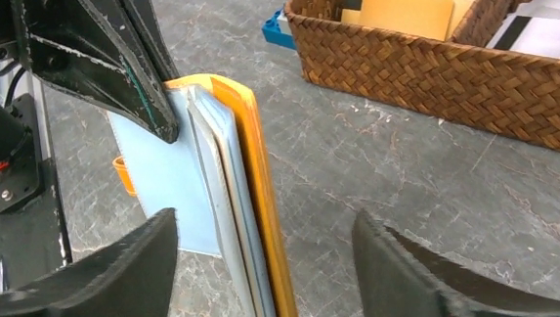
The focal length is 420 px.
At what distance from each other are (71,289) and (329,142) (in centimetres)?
30.4

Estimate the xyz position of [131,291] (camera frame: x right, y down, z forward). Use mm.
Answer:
(-34, 30, 95)

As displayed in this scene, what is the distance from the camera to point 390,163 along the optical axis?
337 mm

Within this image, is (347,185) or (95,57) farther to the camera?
(347,185)

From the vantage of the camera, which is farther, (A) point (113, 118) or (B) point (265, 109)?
(B) point (265, 109)

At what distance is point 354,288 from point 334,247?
0.034 metres

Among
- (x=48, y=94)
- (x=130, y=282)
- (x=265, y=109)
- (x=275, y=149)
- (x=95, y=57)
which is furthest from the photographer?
(x=48, y=94)

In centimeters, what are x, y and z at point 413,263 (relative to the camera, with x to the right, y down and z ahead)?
(2.9, 2.3, 9.3)

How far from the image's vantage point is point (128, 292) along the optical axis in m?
0.093

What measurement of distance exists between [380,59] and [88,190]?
0.305 meters

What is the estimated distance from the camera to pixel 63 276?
85 millimetres

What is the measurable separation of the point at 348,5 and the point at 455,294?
388mm

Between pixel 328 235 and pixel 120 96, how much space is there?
18.2 cm

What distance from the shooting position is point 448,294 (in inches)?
2.96

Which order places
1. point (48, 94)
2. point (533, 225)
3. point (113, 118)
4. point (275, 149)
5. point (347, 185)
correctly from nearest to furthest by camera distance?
point (113, 118), point (533, 225), point (347, 185), point (275, 149), point (48, 94)

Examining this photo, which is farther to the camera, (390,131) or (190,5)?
(190,5)

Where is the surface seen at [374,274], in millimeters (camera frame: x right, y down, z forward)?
(26, 32, 116)

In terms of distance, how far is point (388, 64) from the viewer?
1.103ft

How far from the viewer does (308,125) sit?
38.7cm

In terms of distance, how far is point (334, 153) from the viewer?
359 mm

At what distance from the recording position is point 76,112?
511 millimetres

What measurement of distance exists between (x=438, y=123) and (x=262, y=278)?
0.234 m

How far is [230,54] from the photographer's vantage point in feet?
1.606
